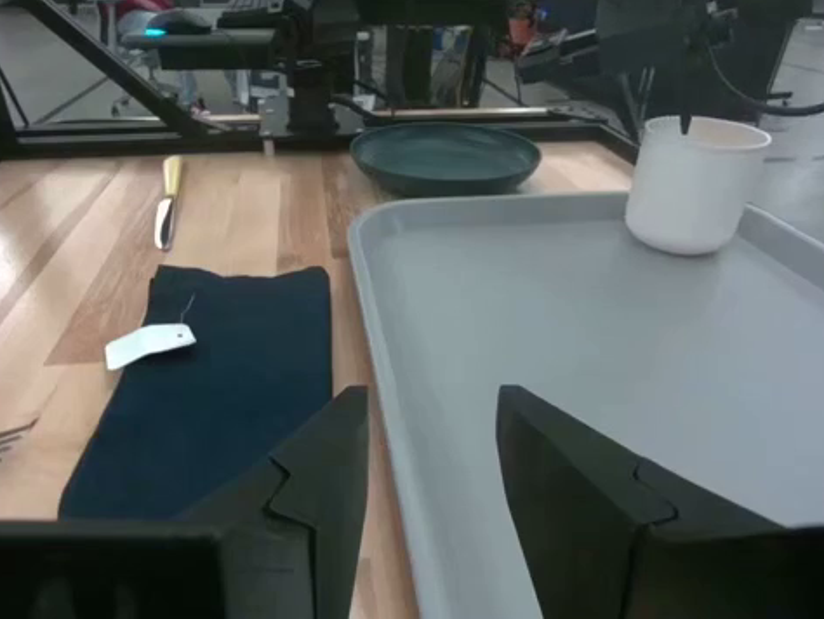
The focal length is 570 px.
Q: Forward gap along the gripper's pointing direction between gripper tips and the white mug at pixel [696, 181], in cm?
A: 32.1 centimeters
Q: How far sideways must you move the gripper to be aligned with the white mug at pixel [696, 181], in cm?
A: Right 21.9 centimeters
